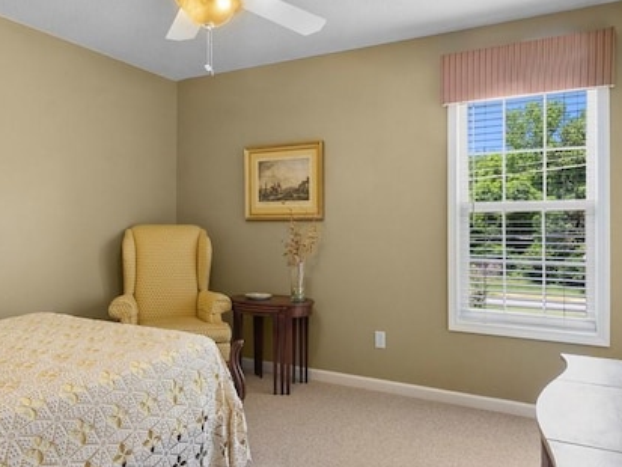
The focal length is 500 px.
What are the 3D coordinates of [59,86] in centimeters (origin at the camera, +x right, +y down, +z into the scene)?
(-180, -105, 346)

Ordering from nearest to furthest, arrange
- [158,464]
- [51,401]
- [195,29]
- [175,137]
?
[51,401] < [158,464] < [195,29] < [175,137]

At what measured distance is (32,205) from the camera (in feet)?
10.8

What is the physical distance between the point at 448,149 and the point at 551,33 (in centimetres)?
93

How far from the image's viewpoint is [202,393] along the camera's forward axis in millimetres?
2342

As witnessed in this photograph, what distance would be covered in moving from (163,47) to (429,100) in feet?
6.53

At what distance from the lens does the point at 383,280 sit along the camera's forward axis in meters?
3.76

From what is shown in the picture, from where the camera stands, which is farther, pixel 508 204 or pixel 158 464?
pixel 508 204

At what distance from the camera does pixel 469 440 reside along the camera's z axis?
9.72 feet

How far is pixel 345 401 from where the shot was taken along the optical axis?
11.6 ft

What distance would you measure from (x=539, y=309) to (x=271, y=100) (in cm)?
252

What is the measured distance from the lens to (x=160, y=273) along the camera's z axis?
3907 mm

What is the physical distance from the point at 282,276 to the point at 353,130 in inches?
51.3

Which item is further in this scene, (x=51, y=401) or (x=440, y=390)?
(x=440, y=390)

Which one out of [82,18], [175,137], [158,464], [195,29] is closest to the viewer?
[158,464]

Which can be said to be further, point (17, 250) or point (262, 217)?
point (262, 217)

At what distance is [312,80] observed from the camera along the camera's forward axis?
156 inches

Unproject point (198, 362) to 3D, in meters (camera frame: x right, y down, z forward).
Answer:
(-0.53, 0.60, 2.36)

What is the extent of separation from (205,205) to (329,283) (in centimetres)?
137

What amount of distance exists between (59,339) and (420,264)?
2.36m

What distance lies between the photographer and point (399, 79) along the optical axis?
3.64m

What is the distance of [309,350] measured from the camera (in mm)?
4040

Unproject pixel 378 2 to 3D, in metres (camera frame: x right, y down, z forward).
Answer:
(0.40, -1.38, 2.97)
